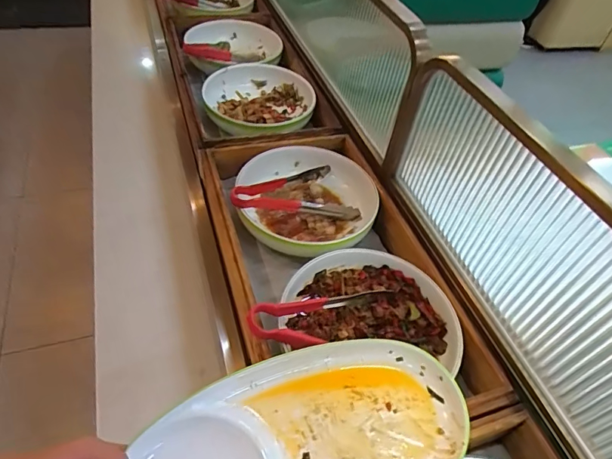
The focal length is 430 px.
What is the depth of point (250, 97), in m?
0.912
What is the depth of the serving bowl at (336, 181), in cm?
75.6
